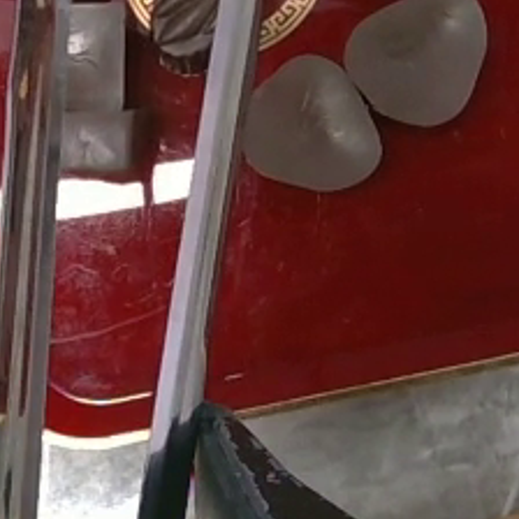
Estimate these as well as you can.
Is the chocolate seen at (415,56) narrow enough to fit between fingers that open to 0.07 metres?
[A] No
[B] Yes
[B]
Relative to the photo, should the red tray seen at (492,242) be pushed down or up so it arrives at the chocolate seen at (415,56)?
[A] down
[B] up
[B]
